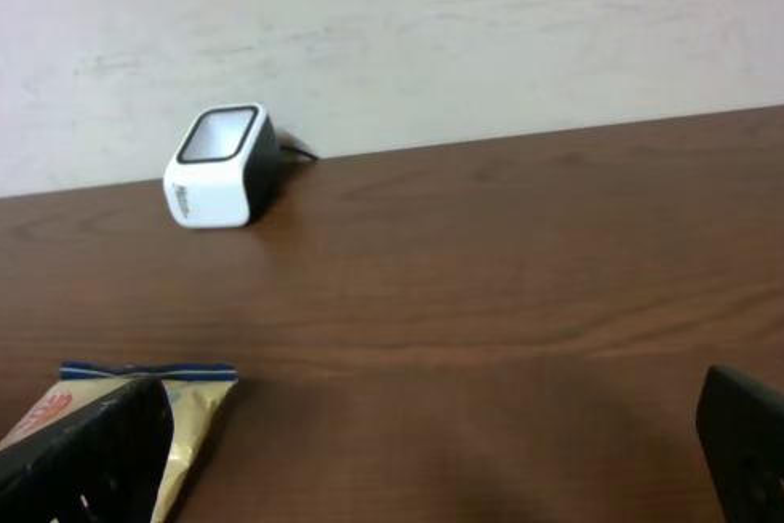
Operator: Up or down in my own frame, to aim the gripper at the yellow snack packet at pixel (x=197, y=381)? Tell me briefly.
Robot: Move down.
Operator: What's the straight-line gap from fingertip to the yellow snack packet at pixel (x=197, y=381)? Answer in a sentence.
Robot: The straight-line distance between the gripper tips and the yellow snack packet at pixel (x=197, y=381) is 25.6 cm.
